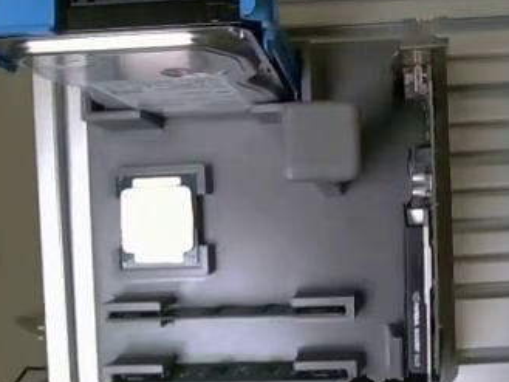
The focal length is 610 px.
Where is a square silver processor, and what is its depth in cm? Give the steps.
Location: (160, 197)
Edge pixels: (161, 168), (166, 276)
Size in pixels = sqrt((166 - 161)^2 + (276 - 168)^2) = 108 px
Real size: about 6.3 cm
Depth = focal length * real size / size in pixels = 610 * 6.3 / 108 = 35.6 cm
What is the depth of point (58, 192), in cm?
37.4
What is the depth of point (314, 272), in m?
0.359
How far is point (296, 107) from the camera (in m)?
0.224
